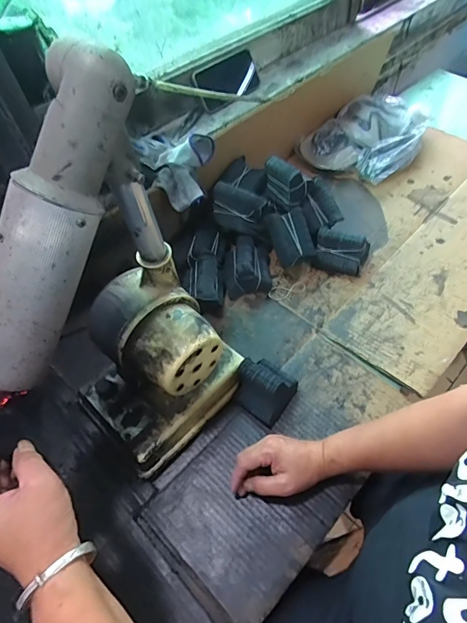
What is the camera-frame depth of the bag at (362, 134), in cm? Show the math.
Edge pixels: (297, 145), (421, 145)
True span across the view ≈ 28.6 cm
Span in pixels = 421 − 297 = 124 px
Focal length ≈ 390 px
Depth = focal length × true span ÷ span in pixels = 390 × 28.6 ÷ 124 = 90.0 cm
